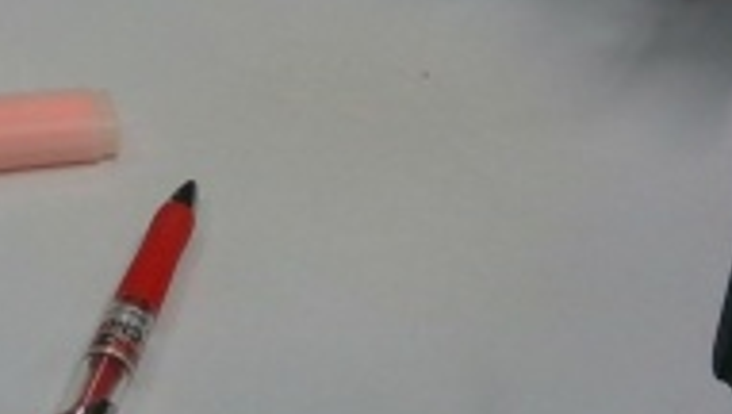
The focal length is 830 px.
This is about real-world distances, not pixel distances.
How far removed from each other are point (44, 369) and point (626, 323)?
0.15 m

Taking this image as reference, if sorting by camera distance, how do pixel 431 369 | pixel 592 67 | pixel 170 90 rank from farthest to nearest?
pixel 592 67 → pixel 170 90 → pixel 431 369

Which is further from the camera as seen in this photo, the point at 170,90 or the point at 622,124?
the point at 622,124

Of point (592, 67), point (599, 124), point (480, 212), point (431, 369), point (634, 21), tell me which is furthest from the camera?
point (634, 21)

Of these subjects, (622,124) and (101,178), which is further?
(622,124)

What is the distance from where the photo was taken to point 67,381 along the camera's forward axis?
7.28 inches

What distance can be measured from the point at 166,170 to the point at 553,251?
0.12 meters

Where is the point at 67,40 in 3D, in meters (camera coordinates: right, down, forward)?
(-0.116, -0.065, 0.307)

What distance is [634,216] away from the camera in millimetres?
276

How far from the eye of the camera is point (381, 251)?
24.2cm

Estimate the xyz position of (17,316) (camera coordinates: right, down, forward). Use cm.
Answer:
(-8.7, 2.7, 19.7)

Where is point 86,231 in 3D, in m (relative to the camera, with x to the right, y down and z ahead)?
(-0.079, 0.007, 0.225)

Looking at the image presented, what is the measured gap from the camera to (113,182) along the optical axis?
0.24 metres

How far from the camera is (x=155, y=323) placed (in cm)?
20.4

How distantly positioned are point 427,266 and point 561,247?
0.04 metres

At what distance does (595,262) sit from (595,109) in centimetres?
9.1

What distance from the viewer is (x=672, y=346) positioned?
0.762ft

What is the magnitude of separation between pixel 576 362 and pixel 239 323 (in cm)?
8.5

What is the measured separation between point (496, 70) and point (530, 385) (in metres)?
0.16

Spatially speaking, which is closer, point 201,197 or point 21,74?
point 201,197

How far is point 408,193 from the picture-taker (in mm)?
265

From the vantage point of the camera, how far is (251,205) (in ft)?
0.81

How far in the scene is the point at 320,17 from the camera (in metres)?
0.35
